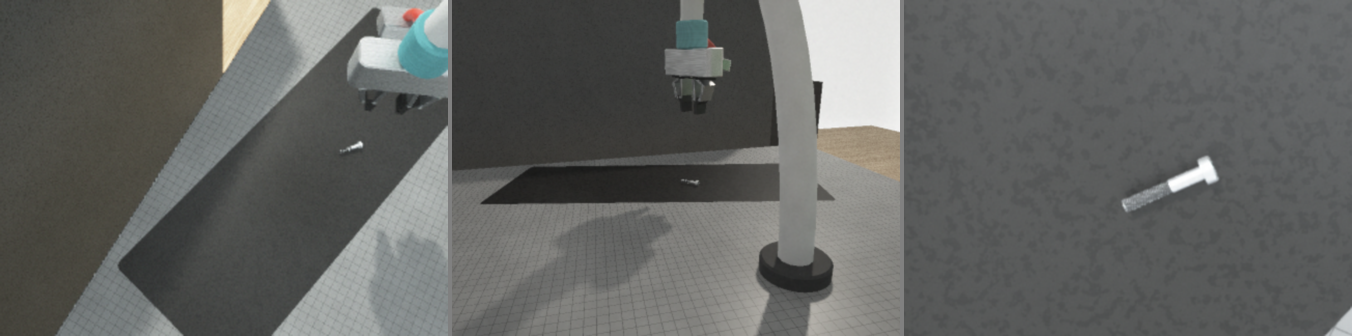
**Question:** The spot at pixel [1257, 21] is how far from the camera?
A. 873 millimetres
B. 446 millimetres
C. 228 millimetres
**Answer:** C. 228 millimetres

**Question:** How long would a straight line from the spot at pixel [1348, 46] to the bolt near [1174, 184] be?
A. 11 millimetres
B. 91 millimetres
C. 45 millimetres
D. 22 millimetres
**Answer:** B. 91 millimetres

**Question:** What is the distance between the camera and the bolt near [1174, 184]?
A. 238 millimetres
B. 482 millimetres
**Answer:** A. 238 millimetres

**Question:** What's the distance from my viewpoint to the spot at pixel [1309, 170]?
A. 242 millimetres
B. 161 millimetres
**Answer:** A. 242 millimetres

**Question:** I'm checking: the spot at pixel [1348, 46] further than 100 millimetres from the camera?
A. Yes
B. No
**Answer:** A. Yes

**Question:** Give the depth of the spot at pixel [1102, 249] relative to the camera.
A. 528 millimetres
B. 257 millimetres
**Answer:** B. 257 millimetres

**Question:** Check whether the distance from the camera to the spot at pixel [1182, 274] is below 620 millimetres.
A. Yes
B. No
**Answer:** A. Yes

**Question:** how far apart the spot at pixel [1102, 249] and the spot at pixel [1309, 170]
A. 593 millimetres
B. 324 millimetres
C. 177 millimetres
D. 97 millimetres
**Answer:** D. 97 millimetres

